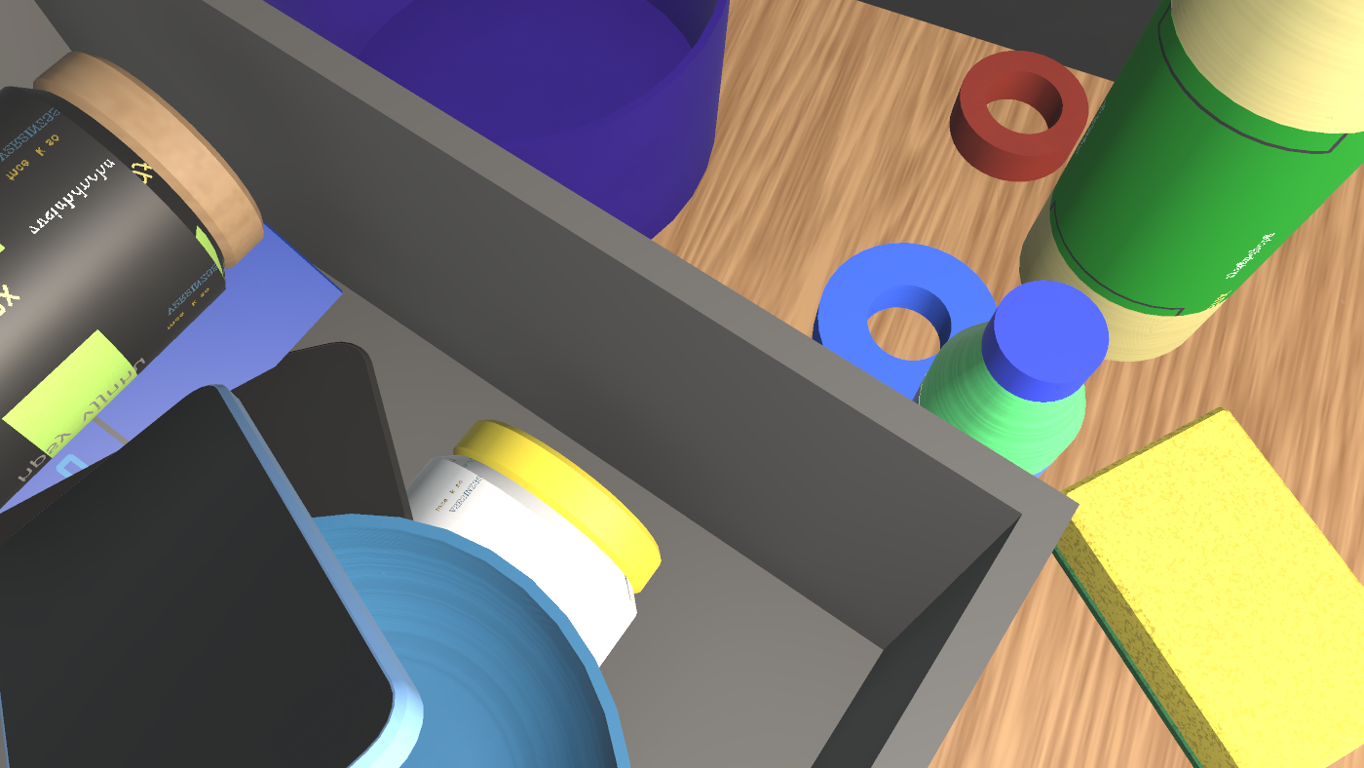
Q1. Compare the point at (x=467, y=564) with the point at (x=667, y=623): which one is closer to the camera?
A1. the point at (x=467, y=564)

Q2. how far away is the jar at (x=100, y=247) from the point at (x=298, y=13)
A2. 195 millimetres

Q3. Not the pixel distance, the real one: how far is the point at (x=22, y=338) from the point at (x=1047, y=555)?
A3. 237 millimetres

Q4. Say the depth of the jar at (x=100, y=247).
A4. 268 millimetres

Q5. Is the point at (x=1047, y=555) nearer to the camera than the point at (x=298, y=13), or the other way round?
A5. the point at (x=1047, y=555)

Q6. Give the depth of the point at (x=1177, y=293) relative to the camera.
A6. 388 millimetres

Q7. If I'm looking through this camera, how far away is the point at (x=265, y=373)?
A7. 343 millimetres

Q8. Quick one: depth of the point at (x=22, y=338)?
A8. 260 millimetres

